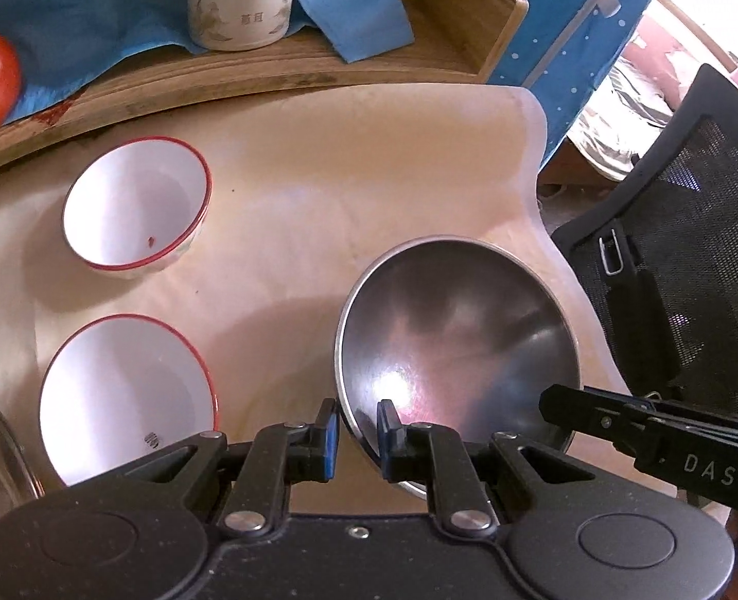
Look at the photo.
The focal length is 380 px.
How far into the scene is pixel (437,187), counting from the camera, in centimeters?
About 25.5 cm.
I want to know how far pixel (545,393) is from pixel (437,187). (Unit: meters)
About 0.154 m.
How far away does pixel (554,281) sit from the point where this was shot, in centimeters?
About 25.8 cm.
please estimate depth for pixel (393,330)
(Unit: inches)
About 6.8 in.
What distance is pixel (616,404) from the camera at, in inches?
About 5.3 in.
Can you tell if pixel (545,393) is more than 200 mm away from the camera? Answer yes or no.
No.
